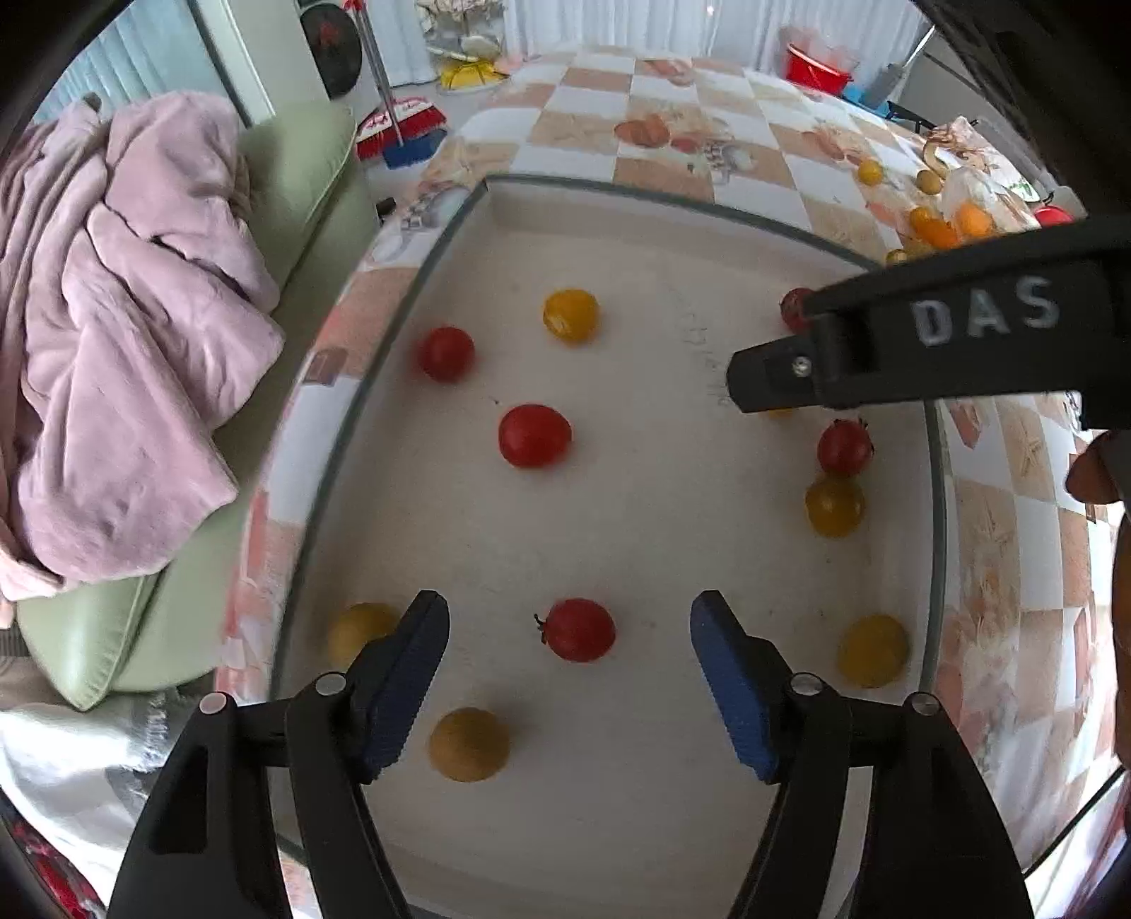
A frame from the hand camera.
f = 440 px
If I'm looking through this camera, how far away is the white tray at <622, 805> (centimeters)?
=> 11.8 cm.
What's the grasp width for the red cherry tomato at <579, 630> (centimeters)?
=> 2.0 cm.
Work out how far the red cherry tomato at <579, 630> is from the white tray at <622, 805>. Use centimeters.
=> 6.8 cm.
